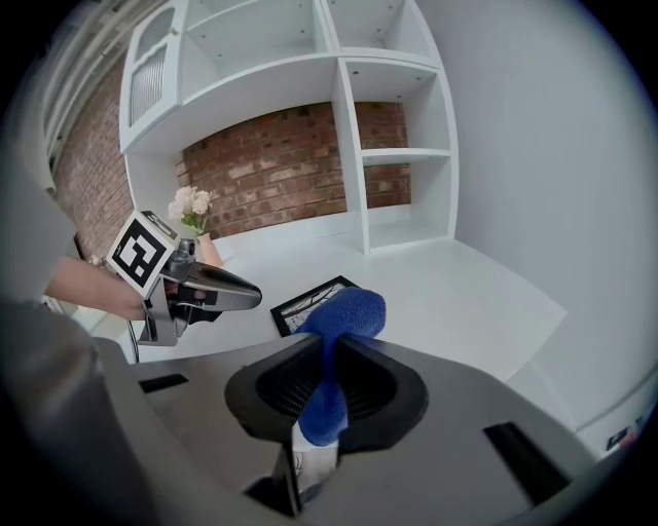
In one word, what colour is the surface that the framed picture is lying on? White
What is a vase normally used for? It is used to hold and display flowers.
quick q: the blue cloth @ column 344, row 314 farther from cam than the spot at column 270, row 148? nope
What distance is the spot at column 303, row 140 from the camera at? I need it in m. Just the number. 0.528
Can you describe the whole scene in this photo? A gripper in the foreground holds a piece of blue fabric over a white desk with a dark-framed picture lying on it. Behind the desk are white shelves with red brick showing through the openings, and pale flowers stand in a vase. On the left, a person's hand holds another gripper device with a black-and-white marker on it.
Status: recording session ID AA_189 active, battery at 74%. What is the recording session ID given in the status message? Session ID AA_189
